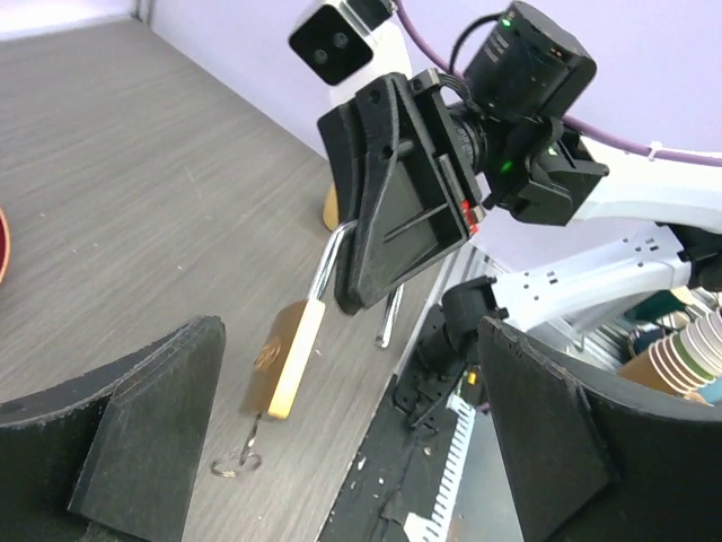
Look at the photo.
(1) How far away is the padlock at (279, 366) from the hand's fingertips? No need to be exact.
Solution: Around 5 cm, I'd say.
